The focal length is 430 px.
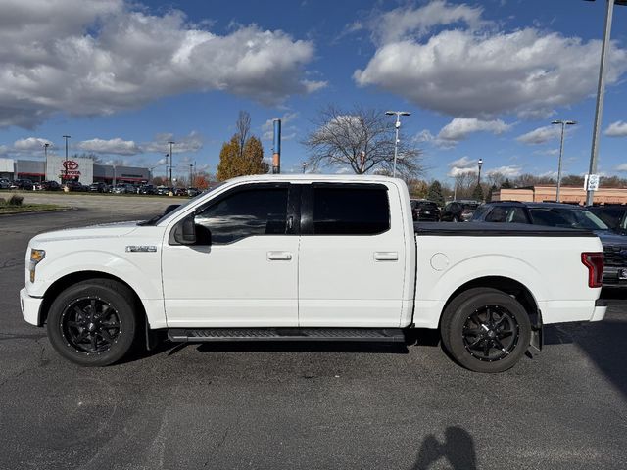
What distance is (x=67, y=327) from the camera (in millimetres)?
4234

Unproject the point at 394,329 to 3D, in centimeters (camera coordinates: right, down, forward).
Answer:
(81, 95, 432)

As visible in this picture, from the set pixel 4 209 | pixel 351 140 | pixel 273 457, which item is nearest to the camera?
pixel 273 457

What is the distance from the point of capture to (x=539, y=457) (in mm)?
2979

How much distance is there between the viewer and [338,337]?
4238mm

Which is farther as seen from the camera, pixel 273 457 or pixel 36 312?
pixel 36 312

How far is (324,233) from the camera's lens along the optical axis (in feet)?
13.8

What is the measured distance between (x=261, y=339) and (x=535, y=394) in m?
2.59

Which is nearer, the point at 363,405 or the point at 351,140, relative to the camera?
the point at 363,405

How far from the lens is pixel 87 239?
4172 millimetres

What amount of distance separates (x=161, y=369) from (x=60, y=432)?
118 cm

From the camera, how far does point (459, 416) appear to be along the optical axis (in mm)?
3518

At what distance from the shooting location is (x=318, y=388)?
396 cm

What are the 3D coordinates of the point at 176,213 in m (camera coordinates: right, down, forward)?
(-1.34, -0.21, 4.25)

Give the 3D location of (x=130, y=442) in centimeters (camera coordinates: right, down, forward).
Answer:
(-131, 148, 309)

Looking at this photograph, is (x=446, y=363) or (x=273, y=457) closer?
(x=273, y=457)

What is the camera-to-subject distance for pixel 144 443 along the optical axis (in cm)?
308

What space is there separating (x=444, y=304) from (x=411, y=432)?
4.69 feet

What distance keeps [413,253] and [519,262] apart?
107cm

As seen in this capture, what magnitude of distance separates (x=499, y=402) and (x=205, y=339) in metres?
2.73

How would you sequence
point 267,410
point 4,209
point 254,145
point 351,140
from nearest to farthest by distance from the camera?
point 267,410, point 4,209, point 351,140, point 254,145

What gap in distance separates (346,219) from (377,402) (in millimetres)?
1695

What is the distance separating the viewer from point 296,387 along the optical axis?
13.0 feet
